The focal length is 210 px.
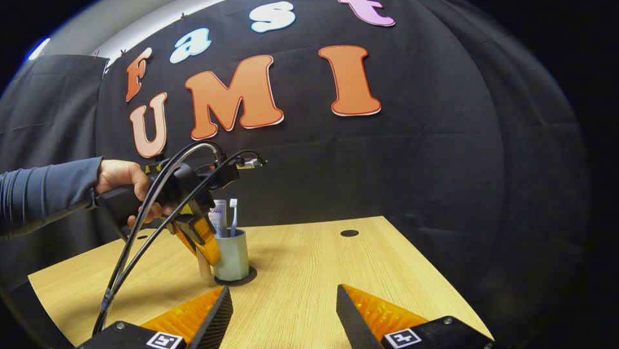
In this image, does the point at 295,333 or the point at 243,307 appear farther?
the point at 243,307

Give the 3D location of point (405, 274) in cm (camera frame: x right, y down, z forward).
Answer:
(17.7, 19.0, 30.1)

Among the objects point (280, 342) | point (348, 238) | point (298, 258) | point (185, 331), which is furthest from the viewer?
point (348, 238)

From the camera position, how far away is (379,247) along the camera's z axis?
1.443ft

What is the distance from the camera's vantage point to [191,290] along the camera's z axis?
0.281 metres

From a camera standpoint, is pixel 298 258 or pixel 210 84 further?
pixel 210 84

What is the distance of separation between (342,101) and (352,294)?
2.021ft

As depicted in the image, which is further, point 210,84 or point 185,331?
point 210,84

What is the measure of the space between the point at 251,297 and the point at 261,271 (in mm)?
99

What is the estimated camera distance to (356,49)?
0.583 m

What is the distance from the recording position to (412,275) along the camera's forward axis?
0.955 ft

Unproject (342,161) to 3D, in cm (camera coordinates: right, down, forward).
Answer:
(10.7, -4.8, 66.0)

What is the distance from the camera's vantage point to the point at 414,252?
0.380m

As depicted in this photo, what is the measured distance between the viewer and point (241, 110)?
0.655 m

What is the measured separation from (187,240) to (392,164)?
612 millimetres

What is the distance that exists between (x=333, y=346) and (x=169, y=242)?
0.655 m

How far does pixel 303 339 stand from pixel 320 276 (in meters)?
0.169

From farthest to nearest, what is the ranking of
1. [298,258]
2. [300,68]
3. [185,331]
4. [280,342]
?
[300,68], [298,258], [280,342], [185,331]

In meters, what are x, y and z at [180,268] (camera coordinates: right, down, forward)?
(-0.302, 0.243, 0.374)

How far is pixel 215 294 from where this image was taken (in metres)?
0.113

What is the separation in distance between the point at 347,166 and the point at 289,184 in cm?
20.2

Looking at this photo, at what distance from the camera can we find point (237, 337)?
0.171 m

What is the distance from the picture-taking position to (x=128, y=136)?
71.4 centimetres
